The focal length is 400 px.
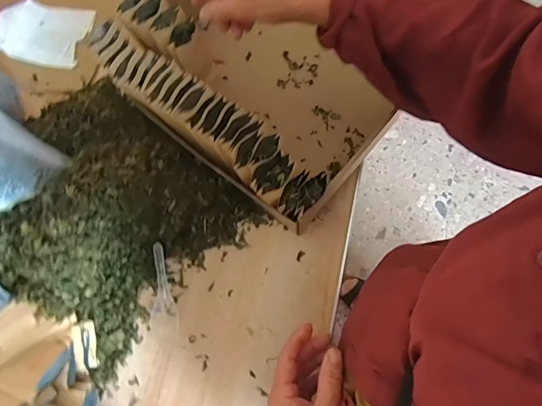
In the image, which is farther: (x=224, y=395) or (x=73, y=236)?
(x=224, y=395)

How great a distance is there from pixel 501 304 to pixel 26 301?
0.461m

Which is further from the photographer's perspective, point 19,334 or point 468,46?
point 19,334

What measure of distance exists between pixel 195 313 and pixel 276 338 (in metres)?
0.100

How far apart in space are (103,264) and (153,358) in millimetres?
124

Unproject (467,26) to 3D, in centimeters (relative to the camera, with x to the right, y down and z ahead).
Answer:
(16.3, -14.6, 32.7)

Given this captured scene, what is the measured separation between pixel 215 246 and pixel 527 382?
0.370 meters

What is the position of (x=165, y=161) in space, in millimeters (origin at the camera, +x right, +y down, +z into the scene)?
(-128, -50, 487)

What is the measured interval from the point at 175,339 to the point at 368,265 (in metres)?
0.850

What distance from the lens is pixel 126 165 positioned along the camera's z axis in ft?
1.509

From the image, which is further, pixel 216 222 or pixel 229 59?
pixel 229 59

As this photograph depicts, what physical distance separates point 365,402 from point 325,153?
0.988ft

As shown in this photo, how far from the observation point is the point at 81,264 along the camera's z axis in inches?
17.16

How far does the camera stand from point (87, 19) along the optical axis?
58.6cm

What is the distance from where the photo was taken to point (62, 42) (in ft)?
1.881

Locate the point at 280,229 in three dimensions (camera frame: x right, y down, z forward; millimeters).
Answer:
(12, 32, 505)

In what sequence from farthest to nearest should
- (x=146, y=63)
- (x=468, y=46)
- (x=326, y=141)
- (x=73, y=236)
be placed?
(x=326, y=141)
(x=146, y=63)
(x=73, y=236)
(x=468, y=46)

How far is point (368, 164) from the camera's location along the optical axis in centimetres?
127.0

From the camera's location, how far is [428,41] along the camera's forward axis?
1.119 ft

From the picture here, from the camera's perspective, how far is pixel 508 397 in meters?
0.191

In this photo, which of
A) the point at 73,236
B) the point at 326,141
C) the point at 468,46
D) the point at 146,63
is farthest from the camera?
the point at 326,141

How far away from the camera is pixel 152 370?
0.475 meters

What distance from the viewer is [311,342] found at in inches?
16.30
